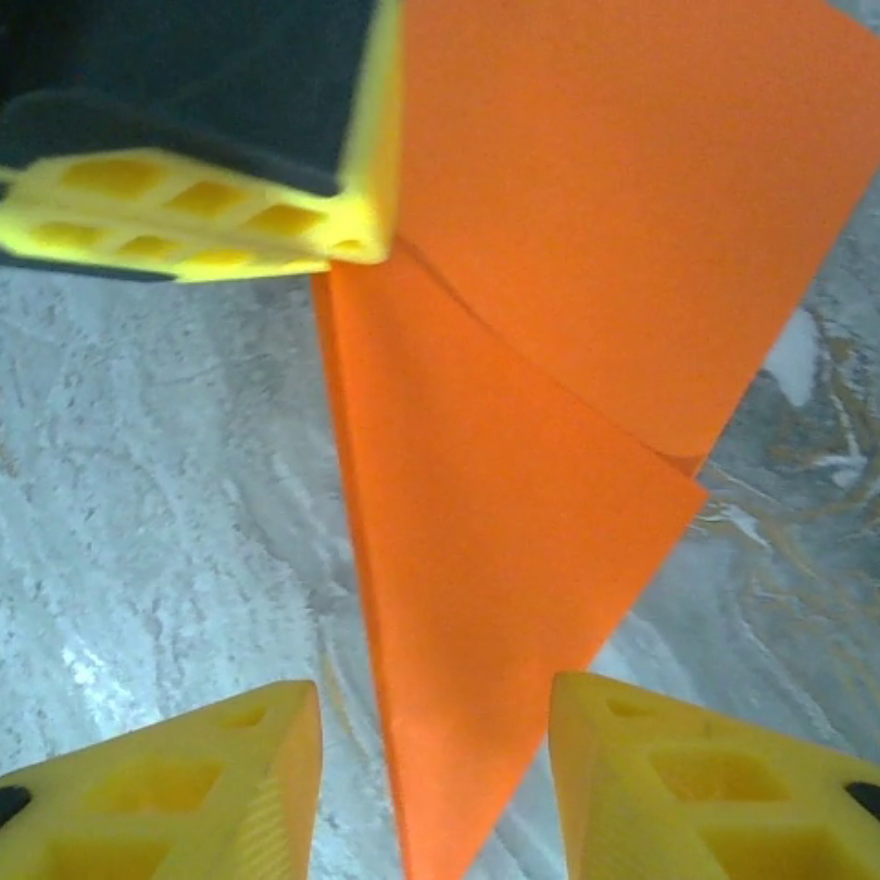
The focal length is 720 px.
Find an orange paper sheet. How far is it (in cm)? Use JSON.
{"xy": [637, 175], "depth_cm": 15.1}
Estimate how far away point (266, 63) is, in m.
0.080
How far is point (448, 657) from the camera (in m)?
0.138
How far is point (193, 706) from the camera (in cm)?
14.2
